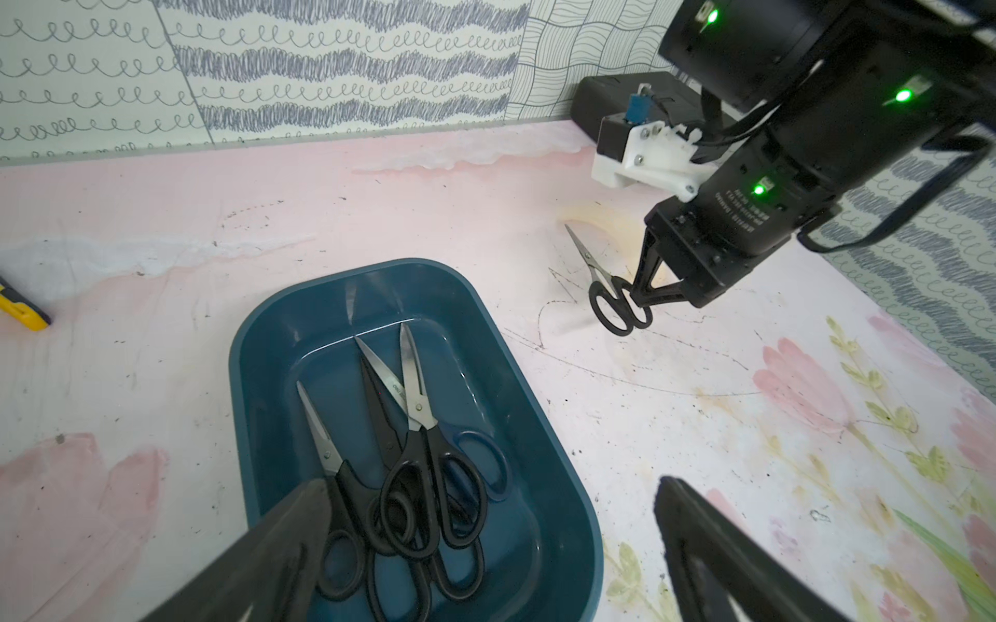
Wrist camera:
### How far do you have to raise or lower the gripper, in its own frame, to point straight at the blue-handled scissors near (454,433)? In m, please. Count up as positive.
-0.115

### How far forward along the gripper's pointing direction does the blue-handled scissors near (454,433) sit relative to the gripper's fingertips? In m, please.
0.134

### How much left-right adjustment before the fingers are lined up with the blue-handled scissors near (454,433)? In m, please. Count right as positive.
-0.029

